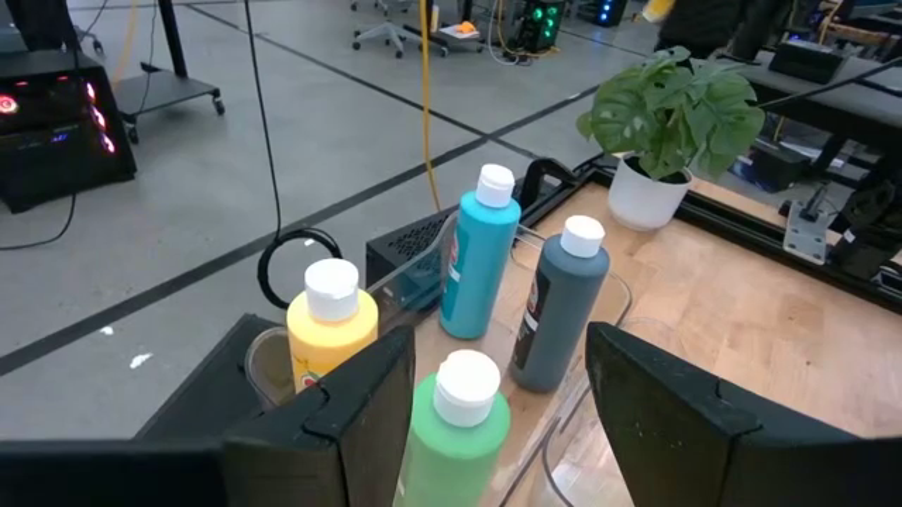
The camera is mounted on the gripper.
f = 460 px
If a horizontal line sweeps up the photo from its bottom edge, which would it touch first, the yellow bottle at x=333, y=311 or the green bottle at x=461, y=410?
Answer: the green bottle
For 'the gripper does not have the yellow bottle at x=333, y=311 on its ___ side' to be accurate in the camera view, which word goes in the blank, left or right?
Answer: right
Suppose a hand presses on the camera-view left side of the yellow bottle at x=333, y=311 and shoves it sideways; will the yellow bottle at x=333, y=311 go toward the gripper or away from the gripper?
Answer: toward the gripper
